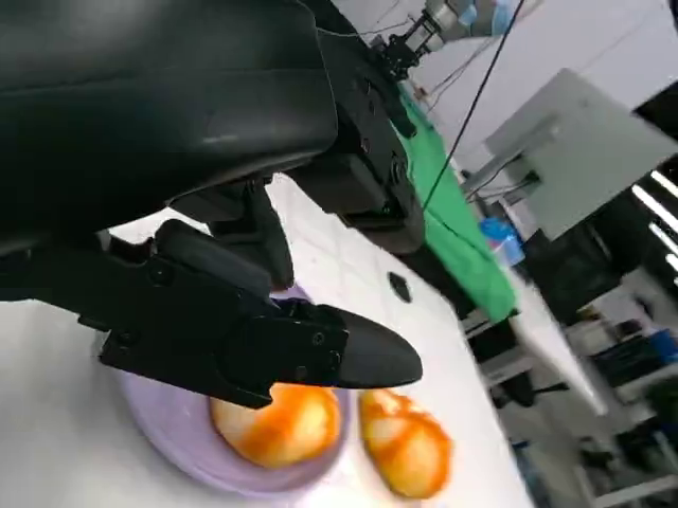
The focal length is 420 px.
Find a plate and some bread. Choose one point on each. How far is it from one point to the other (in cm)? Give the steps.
Plate: pixel (171, 435), depth ≈ 23.4 cm
Bread: pixel (281, 424), depth ≈ 24.9 cm
Gap in the image plane ≈ 6.0 cm
Depth gap = 24.9 - 23.4 = 1.5 cm
Straight-line distance = √(gap in the image plane² + depth gap²) = √(6.0² + 1.5²) = 6.2 cm
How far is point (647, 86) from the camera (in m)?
1.723
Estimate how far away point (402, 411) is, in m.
0.384
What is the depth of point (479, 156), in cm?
193.3
